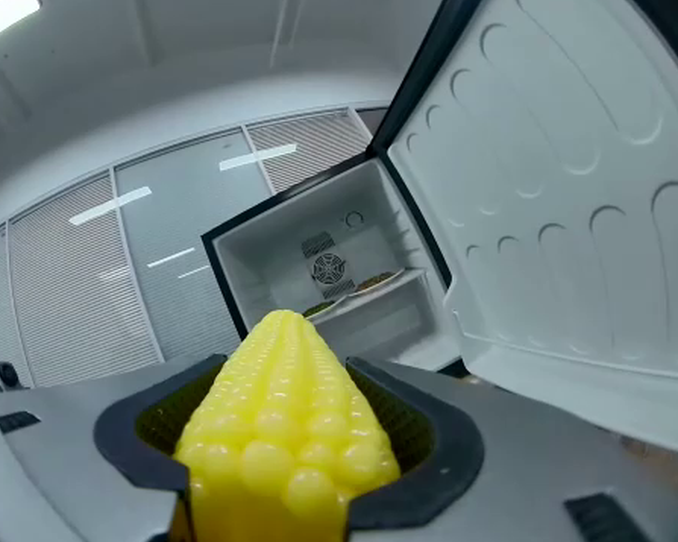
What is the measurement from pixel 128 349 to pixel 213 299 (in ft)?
2.173

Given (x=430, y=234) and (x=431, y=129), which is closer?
(x=431, y=129)

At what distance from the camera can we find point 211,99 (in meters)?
1.493

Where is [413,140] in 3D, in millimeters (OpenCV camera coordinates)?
(115, -184, 305)

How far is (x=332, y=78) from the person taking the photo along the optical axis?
6.608 feet

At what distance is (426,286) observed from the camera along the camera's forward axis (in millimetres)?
492

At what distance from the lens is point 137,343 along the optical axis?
1060mm

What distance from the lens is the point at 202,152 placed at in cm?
141.5

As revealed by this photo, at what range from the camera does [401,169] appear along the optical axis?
34.7cm

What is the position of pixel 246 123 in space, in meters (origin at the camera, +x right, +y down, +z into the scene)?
(-0.728, -1.237, 1.570)

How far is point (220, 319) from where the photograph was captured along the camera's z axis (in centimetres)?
129.9

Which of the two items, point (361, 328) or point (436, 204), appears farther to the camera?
point (361, 328)

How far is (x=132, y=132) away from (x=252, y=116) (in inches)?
42.11

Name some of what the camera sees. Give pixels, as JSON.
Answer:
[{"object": "yellow corn cob", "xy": [279, 430]}]

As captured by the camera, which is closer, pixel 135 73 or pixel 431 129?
pixel 431 129

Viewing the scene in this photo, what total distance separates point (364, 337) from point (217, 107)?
2134 mm

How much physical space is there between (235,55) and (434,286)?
9.346ft

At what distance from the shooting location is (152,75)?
1282 mm
